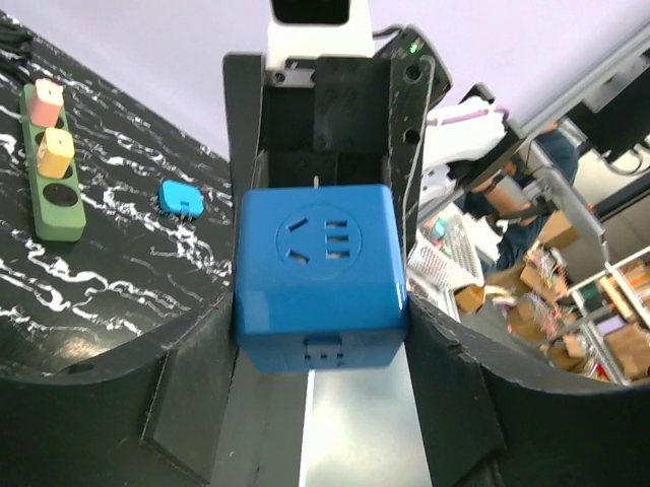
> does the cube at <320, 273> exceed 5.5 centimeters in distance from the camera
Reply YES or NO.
YES
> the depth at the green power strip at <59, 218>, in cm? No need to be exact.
It's 46 centimeters away.
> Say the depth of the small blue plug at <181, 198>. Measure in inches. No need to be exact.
That's 25 inches.
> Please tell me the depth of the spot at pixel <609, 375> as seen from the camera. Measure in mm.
Close to 3009 millimeters.
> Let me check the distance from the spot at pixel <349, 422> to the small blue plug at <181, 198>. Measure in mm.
~438 millimeters
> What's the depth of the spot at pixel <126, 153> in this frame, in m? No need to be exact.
Approximately 0.63 meters.
